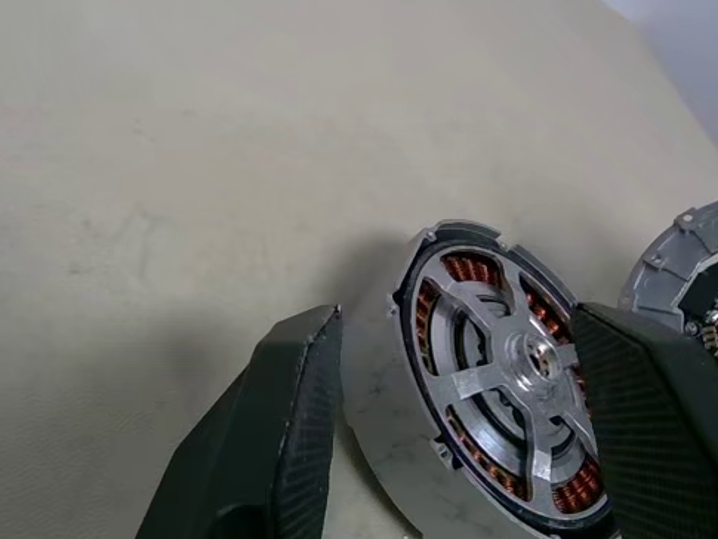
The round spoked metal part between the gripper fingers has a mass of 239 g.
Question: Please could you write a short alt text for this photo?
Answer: Two dark gripper fingers are positioned on either side of a round, spoked metal motor part with copper windings on a pale surface.

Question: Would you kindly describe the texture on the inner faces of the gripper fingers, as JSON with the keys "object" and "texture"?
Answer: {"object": "gripper fingers", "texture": "fine parallel ridges"}

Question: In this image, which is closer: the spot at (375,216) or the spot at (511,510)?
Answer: spot at (511,510)

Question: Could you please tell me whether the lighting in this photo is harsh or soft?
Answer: The lighting is fairly soft, with only diffuse shadows on the pale surface.

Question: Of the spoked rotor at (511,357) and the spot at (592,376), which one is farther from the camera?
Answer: spoked rotor at (511,357)

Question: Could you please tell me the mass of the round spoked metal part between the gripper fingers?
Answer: Its mass is 239 g.

